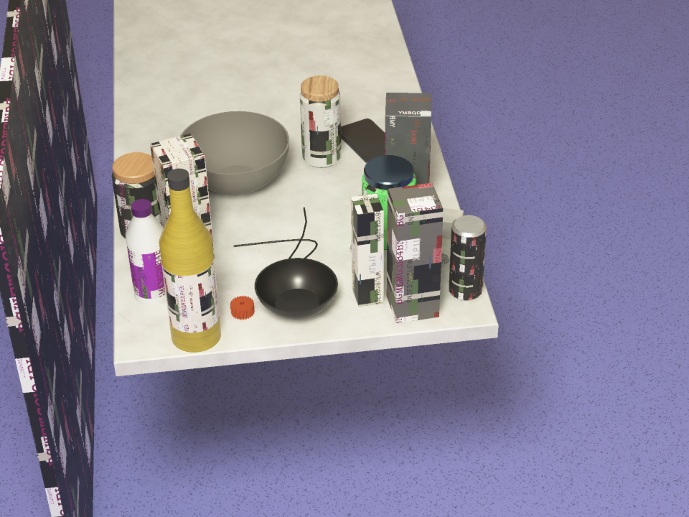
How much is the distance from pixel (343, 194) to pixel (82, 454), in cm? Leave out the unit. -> 71
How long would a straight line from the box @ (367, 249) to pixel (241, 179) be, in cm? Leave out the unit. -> 33
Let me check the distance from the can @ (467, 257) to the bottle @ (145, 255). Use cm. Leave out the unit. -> 49
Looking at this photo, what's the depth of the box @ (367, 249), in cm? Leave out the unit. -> 205
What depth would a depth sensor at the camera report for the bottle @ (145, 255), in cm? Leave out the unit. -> 206
